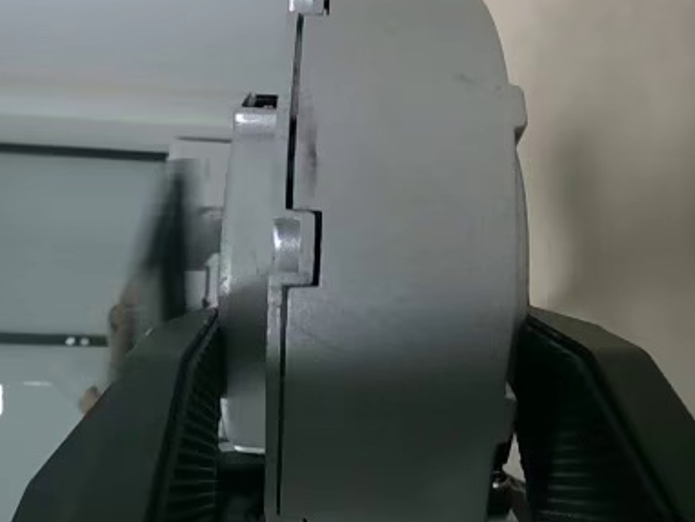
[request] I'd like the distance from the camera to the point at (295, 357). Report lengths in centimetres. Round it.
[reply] About 8 centimetres.
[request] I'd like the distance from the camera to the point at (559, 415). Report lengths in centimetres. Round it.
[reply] About 8 centimetres.
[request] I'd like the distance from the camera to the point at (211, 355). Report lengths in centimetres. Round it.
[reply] About 8 centimetres.
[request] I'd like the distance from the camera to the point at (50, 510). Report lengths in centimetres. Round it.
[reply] About 6 centimetres.
